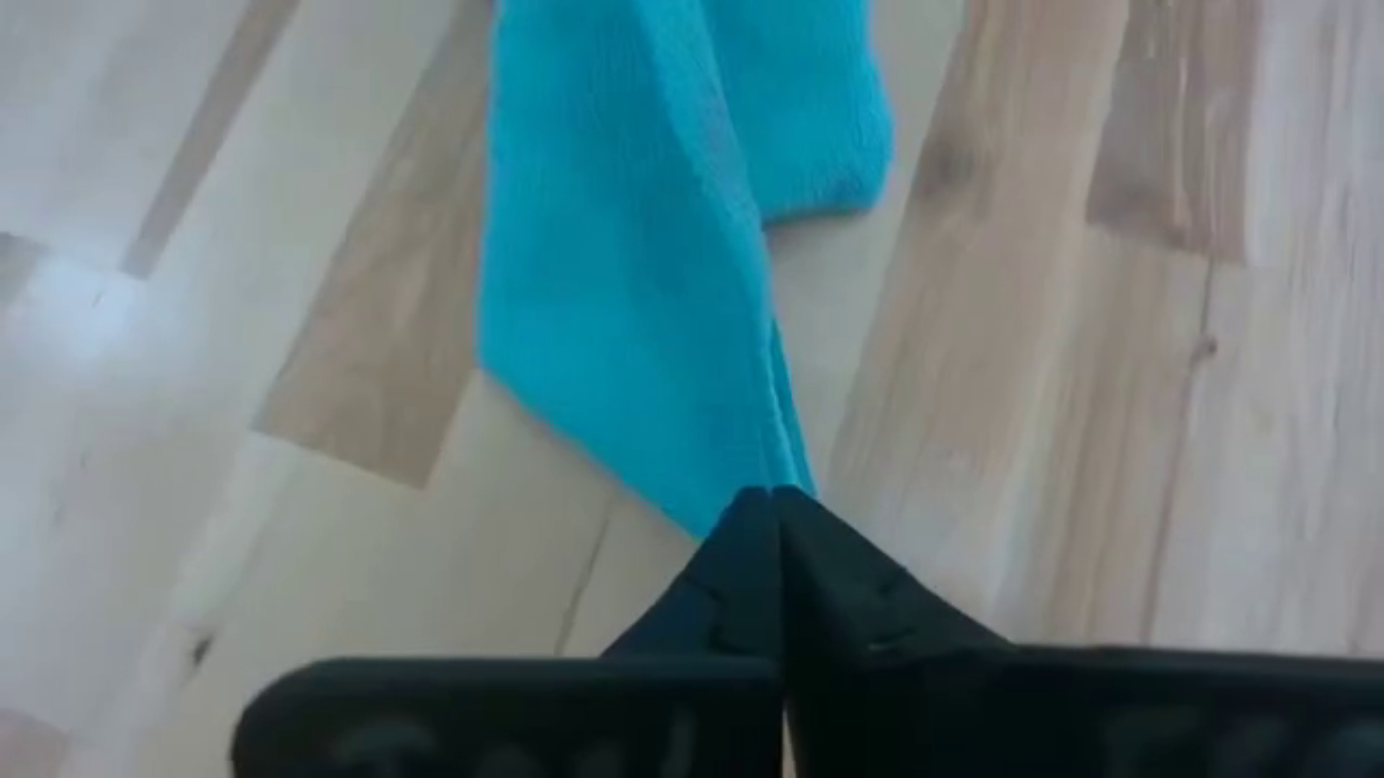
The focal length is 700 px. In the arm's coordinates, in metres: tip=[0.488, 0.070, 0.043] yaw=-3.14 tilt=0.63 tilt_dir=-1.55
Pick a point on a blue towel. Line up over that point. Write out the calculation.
Blue towel: at (688, 117)
Where the gripper would land: (742, 535)
Gap right in the picture ~ -0.012 m
Gap up in the picture ~ 0.080 m
Picture right, in the arm's axes = (cos(yaw), sin(yaw)) = (cos(-3.14), sin(-3.14)) = (-1.000, -0.002)
Picture up, in the arm's axes = (-sin(yaw), cos(yaw)) = (0.002, -1.000)
Move = gap right * picture right + gap up * picture up = -0.012 * (-1.000, -0.002) + 0.080 * (0.002, -1.000) = (0.012, -0.080) m
Target = tip + move = (0.488, 0.070) + (0.012, -0.080) = (0.500, -0.010) m
Length of the move = sqrt(0.012**2 + (-0.080)**2) = 0.081 m
Lined up before moving (within 0.02 m)? 0.081 >= 0.02, so no
